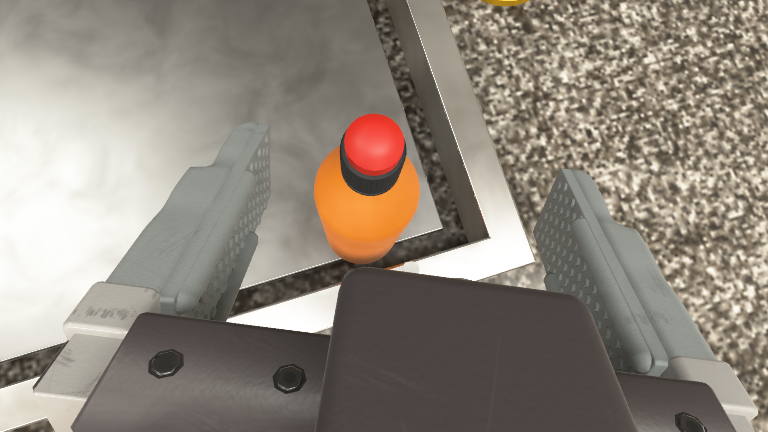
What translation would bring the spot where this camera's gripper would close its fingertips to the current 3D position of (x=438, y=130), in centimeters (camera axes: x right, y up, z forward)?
(3.9, 6.4, 24.8)

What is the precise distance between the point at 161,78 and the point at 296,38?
125 mm

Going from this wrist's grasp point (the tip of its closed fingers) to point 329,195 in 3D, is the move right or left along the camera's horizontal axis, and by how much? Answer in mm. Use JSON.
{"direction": "left", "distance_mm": 37}

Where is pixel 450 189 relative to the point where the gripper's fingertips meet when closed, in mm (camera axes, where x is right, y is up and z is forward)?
(52, 12, 264)

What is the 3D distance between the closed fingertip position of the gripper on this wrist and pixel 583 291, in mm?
65

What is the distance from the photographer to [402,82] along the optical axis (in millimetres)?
441

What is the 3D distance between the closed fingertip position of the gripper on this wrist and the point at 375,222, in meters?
0.081

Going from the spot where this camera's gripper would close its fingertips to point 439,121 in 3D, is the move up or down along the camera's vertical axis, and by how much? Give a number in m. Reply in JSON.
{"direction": "up", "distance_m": 0.069}

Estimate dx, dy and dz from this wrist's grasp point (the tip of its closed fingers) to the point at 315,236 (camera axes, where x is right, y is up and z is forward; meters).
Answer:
(-0.067, -0.029, 0.234)

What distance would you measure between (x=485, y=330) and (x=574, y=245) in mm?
92

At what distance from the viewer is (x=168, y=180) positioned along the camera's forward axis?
392 mm

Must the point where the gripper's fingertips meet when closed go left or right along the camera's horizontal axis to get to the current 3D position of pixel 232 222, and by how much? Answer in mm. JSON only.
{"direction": "left", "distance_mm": 45}

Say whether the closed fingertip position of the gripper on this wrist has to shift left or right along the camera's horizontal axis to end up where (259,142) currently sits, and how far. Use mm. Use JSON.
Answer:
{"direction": "left", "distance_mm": 46}

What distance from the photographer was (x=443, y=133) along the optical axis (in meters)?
0.394

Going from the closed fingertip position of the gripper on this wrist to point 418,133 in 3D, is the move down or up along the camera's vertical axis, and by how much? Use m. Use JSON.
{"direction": "up", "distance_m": 0.066}

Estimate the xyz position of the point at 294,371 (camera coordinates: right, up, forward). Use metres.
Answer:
(-0.013, -0.023, 0.068)

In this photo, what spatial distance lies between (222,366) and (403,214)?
18.1 cm

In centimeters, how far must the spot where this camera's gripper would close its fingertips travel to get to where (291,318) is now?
21.1

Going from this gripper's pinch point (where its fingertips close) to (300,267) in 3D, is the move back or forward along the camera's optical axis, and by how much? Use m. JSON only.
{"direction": "forward", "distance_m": 0.228}

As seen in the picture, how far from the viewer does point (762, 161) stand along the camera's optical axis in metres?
0.453
